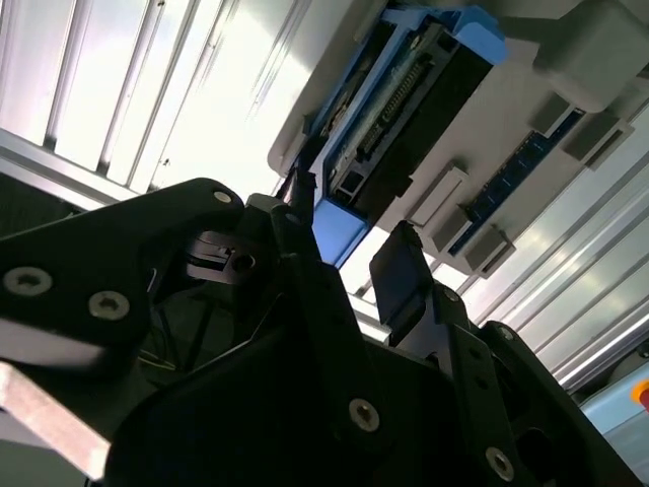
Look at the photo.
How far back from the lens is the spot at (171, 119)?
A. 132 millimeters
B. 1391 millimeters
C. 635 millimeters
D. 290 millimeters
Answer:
D.
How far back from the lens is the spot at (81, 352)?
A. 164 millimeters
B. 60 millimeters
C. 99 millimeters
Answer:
B.
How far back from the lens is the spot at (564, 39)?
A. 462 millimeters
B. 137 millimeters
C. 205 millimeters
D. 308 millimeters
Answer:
B.
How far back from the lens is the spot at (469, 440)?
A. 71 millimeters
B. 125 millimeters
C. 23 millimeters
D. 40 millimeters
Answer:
A.
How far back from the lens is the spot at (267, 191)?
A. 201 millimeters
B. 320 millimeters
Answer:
B.
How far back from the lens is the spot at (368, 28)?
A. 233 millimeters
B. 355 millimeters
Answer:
A.
